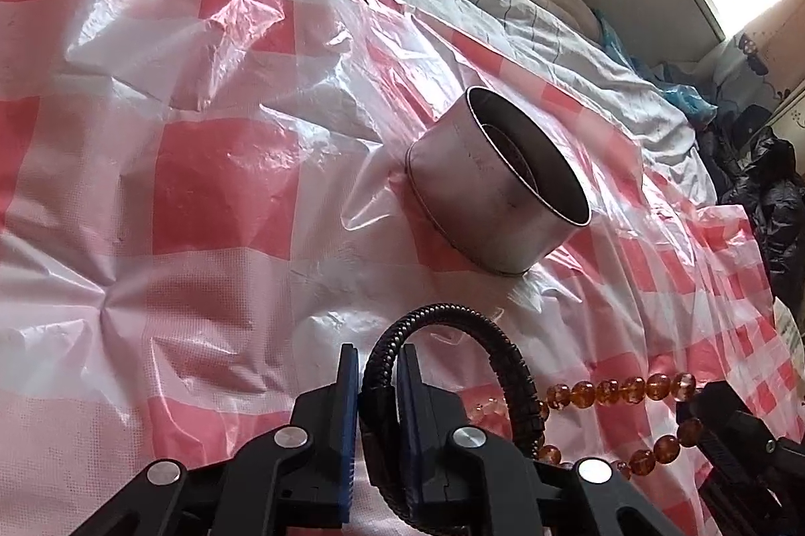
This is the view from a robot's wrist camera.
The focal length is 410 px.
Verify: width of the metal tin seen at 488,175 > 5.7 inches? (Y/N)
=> N
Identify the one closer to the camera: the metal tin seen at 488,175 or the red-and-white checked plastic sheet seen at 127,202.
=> The red-and-white checked plastic sheet
